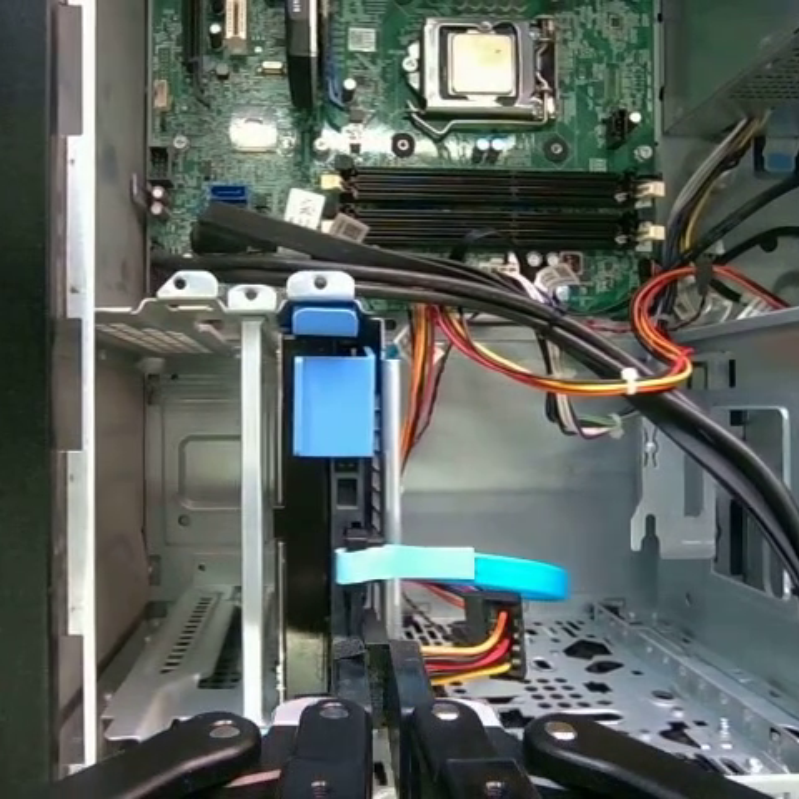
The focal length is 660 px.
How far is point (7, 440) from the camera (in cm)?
14.9
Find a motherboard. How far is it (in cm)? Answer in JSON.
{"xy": [480, 132], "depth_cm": 31.5}
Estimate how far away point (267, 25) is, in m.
0.310
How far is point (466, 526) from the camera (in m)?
0.329
